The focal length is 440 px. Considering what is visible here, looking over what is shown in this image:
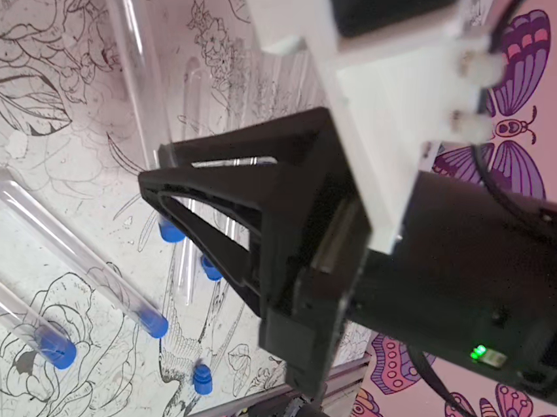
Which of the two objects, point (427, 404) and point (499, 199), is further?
point (427, 404)

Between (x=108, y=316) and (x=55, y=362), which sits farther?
(x=108, y=316)

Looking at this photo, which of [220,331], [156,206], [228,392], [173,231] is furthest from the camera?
[228,392]

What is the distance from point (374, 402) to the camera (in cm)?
84.3

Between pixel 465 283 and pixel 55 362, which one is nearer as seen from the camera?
pixel 465 283

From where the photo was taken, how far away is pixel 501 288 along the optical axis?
155mm

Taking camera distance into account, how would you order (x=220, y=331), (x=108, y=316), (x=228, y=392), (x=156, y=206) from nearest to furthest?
(x=156, y=206), (x=108, y=316), (x=220, y=331), (x=228, y=392)

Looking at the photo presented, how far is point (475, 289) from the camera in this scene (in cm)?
15.6

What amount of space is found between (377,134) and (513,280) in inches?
2.36

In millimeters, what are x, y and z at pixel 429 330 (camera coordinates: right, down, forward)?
(45, 37, 162)

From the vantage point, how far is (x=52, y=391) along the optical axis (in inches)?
9.21

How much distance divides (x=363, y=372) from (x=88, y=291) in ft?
2.269

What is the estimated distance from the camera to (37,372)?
22.2 cm

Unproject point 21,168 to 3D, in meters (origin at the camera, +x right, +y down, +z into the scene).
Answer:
(-0.119, -0.018, 0.183)

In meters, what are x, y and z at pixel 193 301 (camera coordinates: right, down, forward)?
(-0.067, 0.068, 0.339)

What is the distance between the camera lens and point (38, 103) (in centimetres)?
18.3

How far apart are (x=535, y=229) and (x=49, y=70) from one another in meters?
0.190

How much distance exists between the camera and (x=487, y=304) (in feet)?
0.509

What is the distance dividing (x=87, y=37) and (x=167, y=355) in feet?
0.739

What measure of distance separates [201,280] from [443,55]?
0.246 meters

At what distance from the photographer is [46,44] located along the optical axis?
0.181 meters

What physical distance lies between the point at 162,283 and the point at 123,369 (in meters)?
0.062

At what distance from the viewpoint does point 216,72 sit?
0.948 ft
